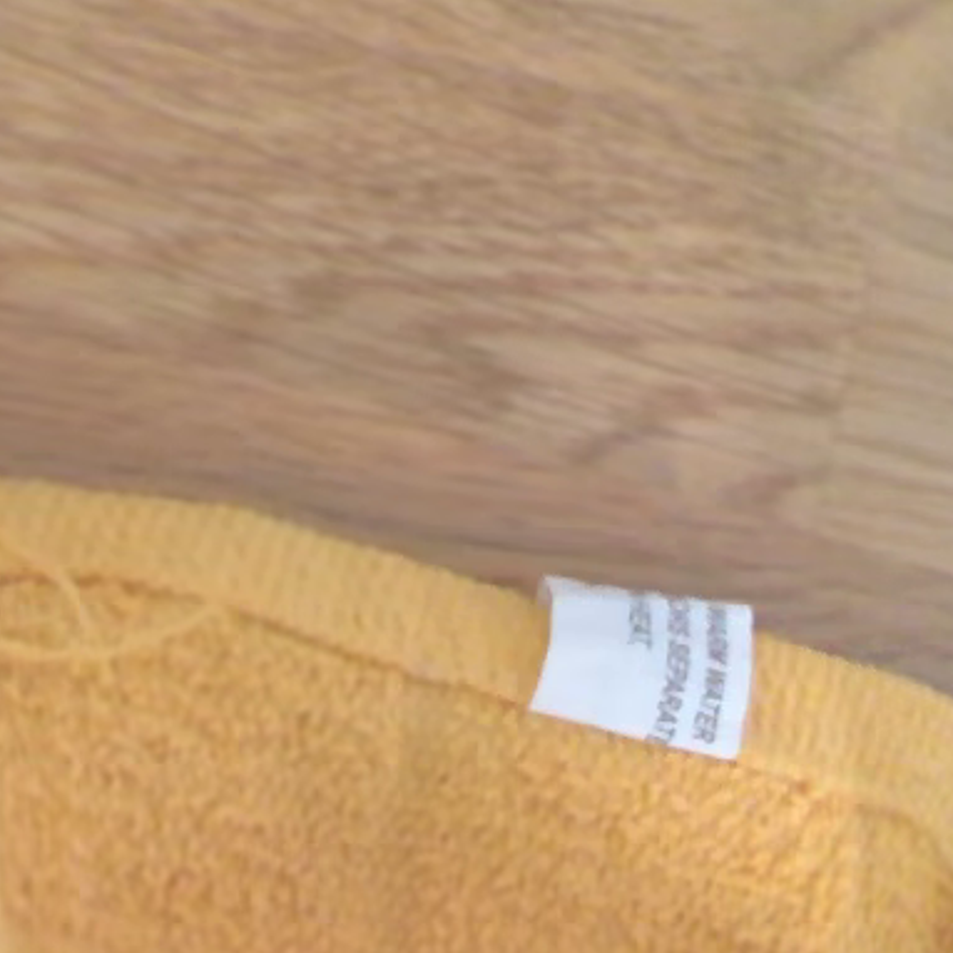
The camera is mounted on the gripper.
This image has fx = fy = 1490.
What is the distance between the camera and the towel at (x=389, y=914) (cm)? In camera coordinates, the towel at (x=389, y=914) has a depth of 15.0 cm.
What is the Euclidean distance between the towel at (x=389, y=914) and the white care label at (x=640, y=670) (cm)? Straight-line distance, the towel at (x=389, y=914) to the white care label at (x=640, y=670): 3.6 cm.
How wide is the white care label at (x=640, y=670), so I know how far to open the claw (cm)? The white care label at (x=640, y=670) has a width of 1.5 cm.
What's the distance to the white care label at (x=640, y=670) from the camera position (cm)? The white care label at (x=640, y=670) appears at a camera distance of 15.3 cm.
